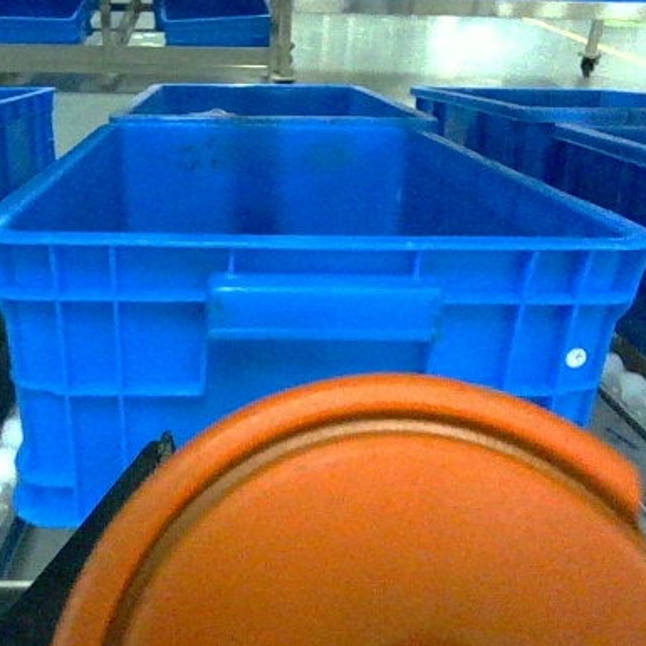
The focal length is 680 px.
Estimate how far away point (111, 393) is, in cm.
32.4
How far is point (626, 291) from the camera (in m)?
0.319
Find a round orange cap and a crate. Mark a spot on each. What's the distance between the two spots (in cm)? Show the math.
Round orange cap: at (408, 562), depth ≈ 7.9 cm
Crate: at (309, 252), depth ≈ 29.8 cm
Offset in the image plane ≈ 5.7 cm
Depth offset = 29.8 - 7.9 = 21.9 cm
Straight-line distance = √(offset in the image plane² + depth offset²) = √(5.7² + 21.9²) = 22.6 cm
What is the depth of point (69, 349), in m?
0.319
